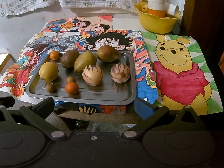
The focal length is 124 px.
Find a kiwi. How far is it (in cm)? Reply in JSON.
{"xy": [70, 59], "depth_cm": 36.1}
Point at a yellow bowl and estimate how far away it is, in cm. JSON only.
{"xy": [155, 24], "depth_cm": 43.0}
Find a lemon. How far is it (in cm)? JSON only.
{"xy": [48, 71], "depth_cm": 32.9}
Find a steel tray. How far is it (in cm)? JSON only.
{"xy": [109, 95], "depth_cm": 30.1}
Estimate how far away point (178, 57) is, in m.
0.37
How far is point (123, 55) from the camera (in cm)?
39.8
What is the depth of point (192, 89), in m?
0.27
